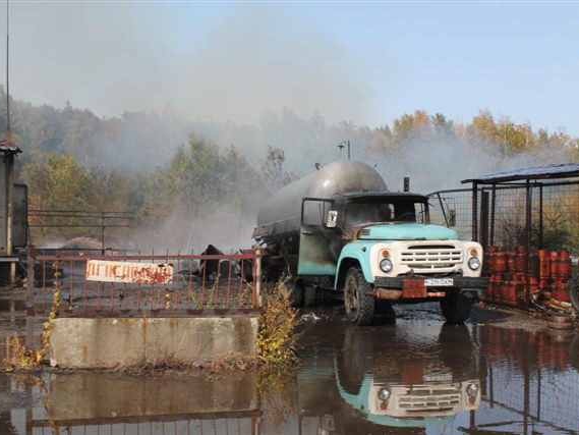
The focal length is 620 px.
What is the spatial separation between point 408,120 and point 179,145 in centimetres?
2262

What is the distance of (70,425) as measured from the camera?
17.4 ft

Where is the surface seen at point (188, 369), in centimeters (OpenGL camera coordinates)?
(-115, -173, -705)

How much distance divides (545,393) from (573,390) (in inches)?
13.8

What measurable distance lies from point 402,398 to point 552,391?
1.65m

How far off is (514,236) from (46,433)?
1224 cm

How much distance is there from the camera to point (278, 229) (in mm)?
14709

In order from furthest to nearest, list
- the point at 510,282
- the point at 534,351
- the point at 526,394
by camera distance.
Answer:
the point at 510,282
the point at 534,351
the point at 526,394

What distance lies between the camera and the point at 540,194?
13299mm

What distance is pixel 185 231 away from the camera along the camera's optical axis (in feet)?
118

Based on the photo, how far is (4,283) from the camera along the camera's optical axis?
1741cm

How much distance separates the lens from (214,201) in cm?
3921

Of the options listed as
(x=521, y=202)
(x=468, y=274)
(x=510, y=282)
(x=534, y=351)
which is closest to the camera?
(x=534, y=351)

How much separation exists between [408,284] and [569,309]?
12.2ft

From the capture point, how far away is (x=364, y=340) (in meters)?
9.14

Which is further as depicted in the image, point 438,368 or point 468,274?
point 468,274

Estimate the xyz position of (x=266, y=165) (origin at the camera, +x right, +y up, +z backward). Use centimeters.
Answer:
(-153, 339, -4055)

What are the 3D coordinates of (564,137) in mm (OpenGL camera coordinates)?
(26779, 7836, -60714)

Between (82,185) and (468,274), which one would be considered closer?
(468,274)

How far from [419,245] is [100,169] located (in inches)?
1618

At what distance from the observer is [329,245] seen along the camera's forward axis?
11.8 m

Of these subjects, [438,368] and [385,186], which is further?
[385,186]

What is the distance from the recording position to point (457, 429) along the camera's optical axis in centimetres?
529
